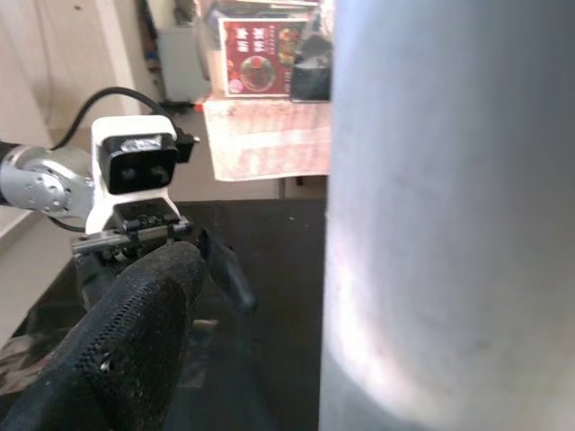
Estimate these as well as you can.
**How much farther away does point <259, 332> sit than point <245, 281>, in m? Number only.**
0.082

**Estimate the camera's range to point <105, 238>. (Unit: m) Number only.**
0.219

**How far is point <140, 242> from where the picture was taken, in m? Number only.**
0.226

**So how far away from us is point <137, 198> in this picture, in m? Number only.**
0.243

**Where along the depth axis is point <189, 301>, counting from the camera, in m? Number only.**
0.081

